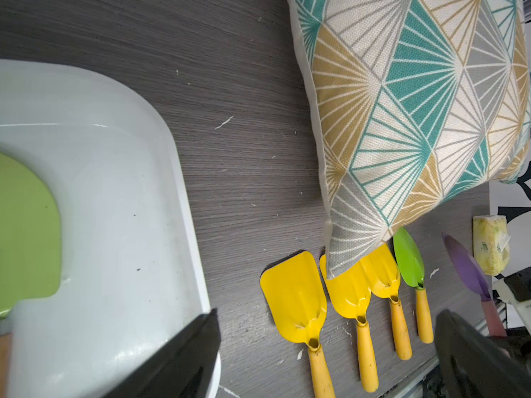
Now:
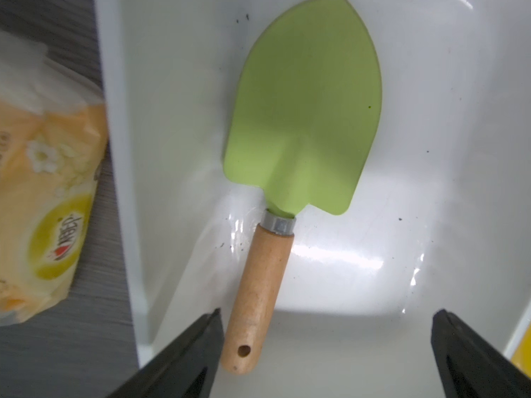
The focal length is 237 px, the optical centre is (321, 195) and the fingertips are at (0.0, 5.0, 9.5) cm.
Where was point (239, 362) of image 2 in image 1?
out of view
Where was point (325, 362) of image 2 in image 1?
out of view
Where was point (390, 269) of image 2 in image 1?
[153, 310]
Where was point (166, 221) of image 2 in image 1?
out of view
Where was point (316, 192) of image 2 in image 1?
[23, 288]
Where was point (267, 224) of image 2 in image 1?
out of view
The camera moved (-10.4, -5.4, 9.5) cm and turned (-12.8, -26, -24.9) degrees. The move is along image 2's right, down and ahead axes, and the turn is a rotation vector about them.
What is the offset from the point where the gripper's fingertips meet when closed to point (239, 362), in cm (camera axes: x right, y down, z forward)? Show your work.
In image 1: out of view, so can't triangulate
Estimated depth ≈ 12.8 cm
Right of the camera ≈ -4.5 cm
Down from the camera ≈ 8.5 cm
From the fingertips = (right, down, depth) − fingertips = (-4.5, 8.5, 12.8) − (0.0, 5.0, 9.5) = (-4.5, 3.5, 3.3) cm
Between the fingers? no
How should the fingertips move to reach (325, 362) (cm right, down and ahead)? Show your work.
In image 1: out of view, so can't triangulate
Estimated depth ≈ 16.7 cm
Right of the camera ≈ 0.2 cm
Down from the camera ≈ 11.1 cm
From the fingertips = (right, down, depth) − fingertips = (0.2, 11.1, 16.7) − (0.0, 5.0, 9.5) = (0.2, 6.1, 7.2) cm
Between the fingers? no
